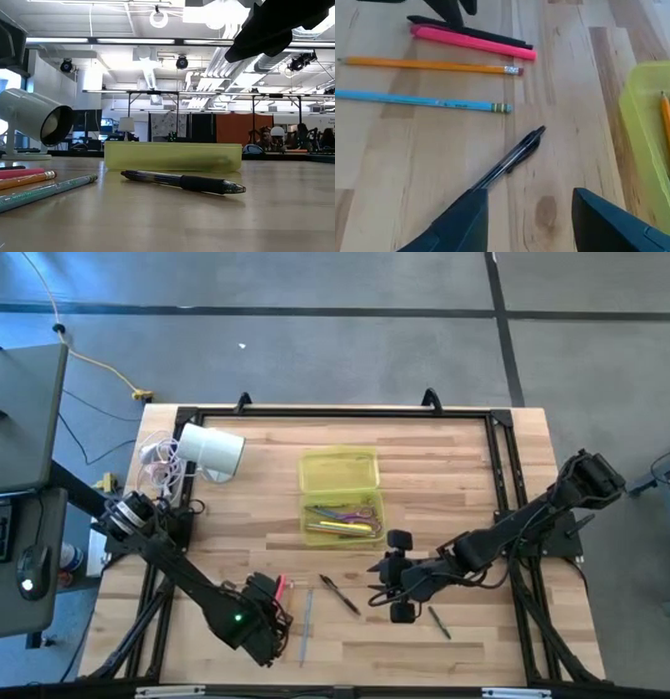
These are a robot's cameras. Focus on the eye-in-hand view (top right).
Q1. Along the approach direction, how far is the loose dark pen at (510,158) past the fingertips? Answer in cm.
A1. 14.5 centimeters

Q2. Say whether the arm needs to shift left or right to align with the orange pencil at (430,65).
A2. Left

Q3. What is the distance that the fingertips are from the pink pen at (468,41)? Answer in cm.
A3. 25.6 centimeters

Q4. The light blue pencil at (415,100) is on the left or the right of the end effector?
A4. Left

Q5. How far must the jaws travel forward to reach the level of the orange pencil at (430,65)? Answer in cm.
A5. 22.4 centimeters

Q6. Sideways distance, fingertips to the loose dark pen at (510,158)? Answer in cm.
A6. Left by 0.3 centimeters

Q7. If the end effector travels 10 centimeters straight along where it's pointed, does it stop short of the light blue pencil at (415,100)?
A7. Yes

